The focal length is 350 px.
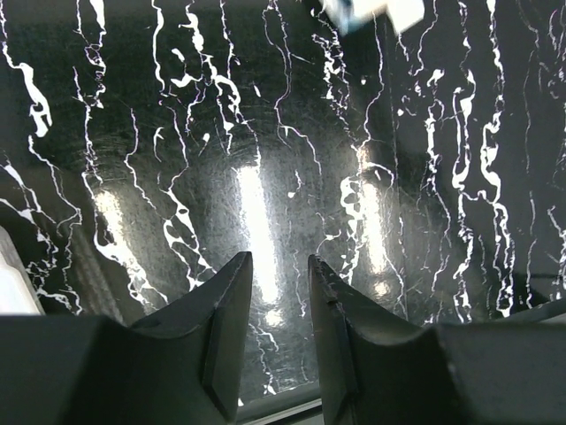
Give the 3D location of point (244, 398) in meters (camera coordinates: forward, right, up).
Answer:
(0.337, -0.039, -0.180)

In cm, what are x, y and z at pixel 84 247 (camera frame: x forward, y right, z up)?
(27.7, -16.2, -2.6)

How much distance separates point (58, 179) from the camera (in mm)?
265

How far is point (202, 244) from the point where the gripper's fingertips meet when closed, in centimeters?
16.9

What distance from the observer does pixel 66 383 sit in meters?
0.030

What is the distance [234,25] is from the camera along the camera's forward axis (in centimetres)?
28.4

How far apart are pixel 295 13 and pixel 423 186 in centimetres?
20.6

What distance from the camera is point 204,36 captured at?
0.914 ft

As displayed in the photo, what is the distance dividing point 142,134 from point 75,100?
53mm

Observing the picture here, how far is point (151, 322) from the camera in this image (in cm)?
7.1

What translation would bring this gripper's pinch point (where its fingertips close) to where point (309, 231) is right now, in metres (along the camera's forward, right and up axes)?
(0.180, 0.026, 0.004)

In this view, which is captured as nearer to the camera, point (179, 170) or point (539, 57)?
point (179, 170)

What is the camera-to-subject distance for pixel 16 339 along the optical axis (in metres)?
0.033

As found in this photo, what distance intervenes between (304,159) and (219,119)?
83 mm

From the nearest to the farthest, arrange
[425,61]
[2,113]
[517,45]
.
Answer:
[2,113] < [425,61] < [517,45]

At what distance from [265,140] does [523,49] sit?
0.995ft

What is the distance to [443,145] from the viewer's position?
0.357m

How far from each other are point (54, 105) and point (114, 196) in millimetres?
79

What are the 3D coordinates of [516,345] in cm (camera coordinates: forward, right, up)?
(3.2, 2.2, -1.2)

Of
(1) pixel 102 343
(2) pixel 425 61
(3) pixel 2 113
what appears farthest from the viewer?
(2) pixel 425 61

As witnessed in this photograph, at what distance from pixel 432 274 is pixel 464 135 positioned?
0.501ft

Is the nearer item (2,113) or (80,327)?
(80,327)

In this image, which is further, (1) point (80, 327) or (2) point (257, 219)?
(2) point (257, 219)

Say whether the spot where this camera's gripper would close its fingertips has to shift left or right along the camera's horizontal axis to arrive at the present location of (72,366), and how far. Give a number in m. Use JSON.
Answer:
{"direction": "left", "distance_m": 0.017}

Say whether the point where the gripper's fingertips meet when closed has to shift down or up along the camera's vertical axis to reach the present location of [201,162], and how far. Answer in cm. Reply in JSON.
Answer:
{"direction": "up", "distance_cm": 6.4}

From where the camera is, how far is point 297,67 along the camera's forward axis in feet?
0.994

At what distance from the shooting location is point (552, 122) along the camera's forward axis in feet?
1.290
